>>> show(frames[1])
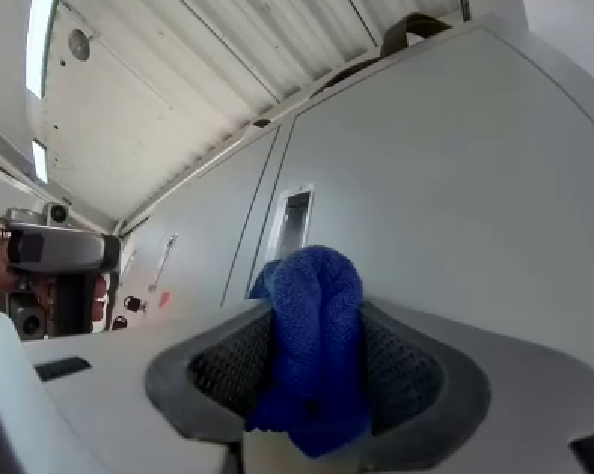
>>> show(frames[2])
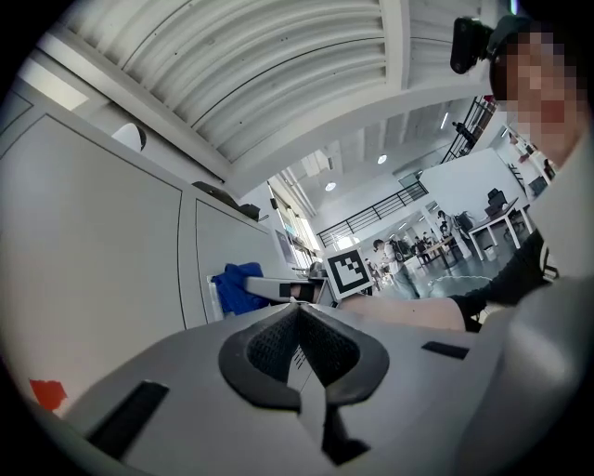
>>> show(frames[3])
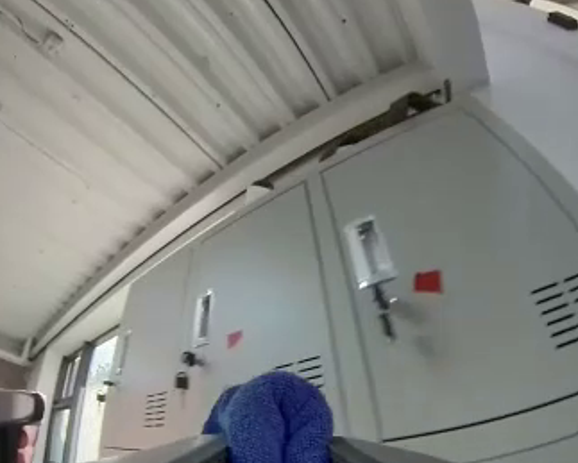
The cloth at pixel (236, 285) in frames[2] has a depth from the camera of 19.8cm.
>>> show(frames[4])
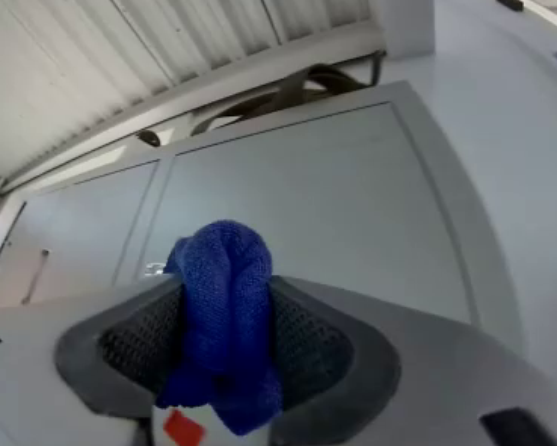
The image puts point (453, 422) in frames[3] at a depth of 17.0cm.
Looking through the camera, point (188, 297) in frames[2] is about 14.1cm away.
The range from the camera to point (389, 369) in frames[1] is 7.7cm.
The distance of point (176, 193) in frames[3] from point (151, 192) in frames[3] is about 16.7cm.
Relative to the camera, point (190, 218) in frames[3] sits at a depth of 169.4cm.
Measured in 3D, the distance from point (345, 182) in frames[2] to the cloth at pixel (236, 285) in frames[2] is 683.1cm.
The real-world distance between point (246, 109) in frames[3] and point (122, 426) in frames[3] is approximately 149.9cm.
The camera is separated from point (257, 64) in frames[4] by 98.9cm.
